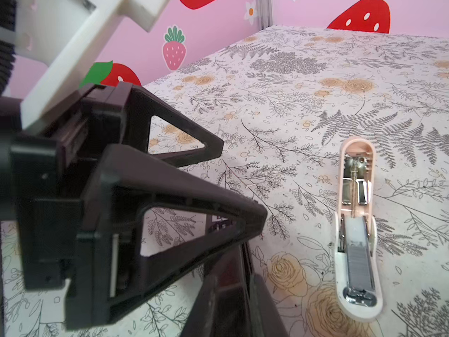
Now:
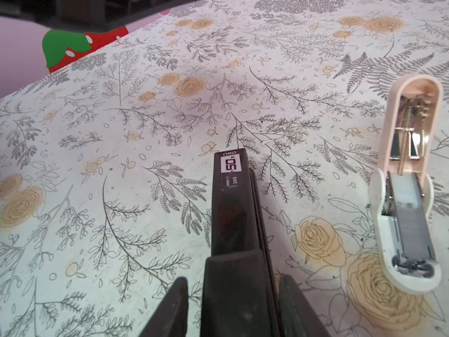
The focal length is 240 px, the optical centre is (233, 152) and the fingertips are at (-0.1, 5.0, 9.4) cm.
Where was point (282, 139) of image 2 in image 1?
[263, 183]
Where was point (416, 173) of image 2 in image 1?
[365, 216]
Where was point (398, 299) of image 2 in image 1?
[348, 326]
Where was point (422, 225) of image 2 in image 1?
[366, 260]
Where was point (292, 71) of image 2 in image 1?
[277, 124]
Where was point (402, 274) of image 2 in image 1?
[351, 304]
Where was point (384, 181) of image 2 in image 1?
[338, 222]
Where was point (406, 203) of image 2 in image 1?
[357, 241]
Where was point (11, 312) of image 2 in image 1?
[18, 330]
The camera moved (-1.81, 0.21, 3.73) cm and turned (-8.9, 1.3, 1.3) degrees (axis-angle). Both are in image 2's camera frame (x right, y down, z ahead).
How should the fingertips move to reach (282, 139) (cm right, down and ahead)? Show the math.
In image 1: (263, 183)
Lens distortion: small
With the camera's turn undone = (263, 183) rotated by (8.9, -1.3, -1.3) degrees = (258, 145)
Disparity in x = 258 - 282 = -24 px
Pixels from centre = 258 - 233 = 25 px
Depth = (focal length * move right - pixels from centre * move ahead) / disparity = (240 * (-1.81) - 25 * 3.73) / (-24) = (-434.4 - 93.25) / (-24) = -527.65 / (-24) = 22.0 cm
Right of the camera = (x - centre x) * depth / focal length = (282 - 233) * 22.0 / 240 = 4.5 cm
Down from the camera = (y - centre y) * depth / focal length = (139 - 152) * 22.0 / 240 = -1.2 cm
Offset = (right, down, depth) - fingertips = (4.5, -1.2, 22.0) - (-0.1, 5.0, 9.4) = (4.6, -6.2, 12.6) cm
Would the fingertips close on that exact spot? no
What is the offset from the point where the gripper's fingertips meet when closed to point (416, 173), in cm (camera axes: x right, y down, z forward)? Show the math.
In image 1: (365, 216)
Lens distortion: small
With the camera's turn undone = (365, 216) rotated by (8.9, -1.3, -1.3) degrees = (355, 174)
Disparity in x = 355 - 416 = -61 px
Pixels from centre = 355 - 233 = 122 px
Depth = (focal length * move right - pixels from centre * move ahead) / disparity = (240 * (-1.81) - 122 * 3.73) / (-61) = (-434.4 - 455.06) / (-61) = -889.46 / (-61) = 14.6 cm
Right of the camera = (x - centre x) * depth / focal length = (416 - 233) * 14.6 / 240 = 11.1 cm
Down from the camera = (y - centre y) * depth / focal length = (173 - 152) * 14.6 / 240 = 1.3 cm
Offset = (right, down, depth) - fingertips = (11.1, 1.3, 14.6) - (-0.1, 5.0, 9.4) = (11.2, -3.7, 5.2) cm
Would the fingertips close on that exact spot? no
